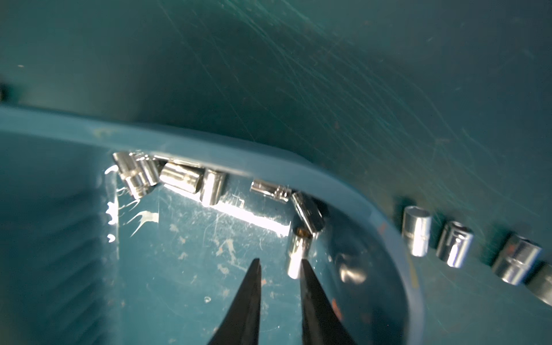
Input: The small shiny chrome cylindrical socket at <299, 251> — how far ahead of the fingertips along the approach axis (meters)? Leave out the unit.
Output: 0.017
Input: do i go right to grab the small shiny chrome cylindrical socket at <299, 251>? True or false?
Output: true
